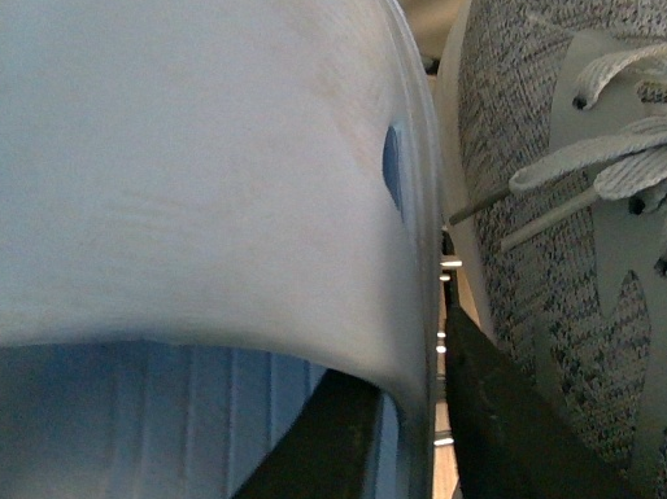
Question: Shift needed to aim at the grey knit sneaker at column 570, row 211, excluding any forward motion in inches?
Answer: 1.2 inches to the right; 0.8 inches up

Question: How far ahead of the fingertips, in the direction they point, is the grey knit sneaker at column 570, row 211 in inches?
Answer: ~0.4 inches

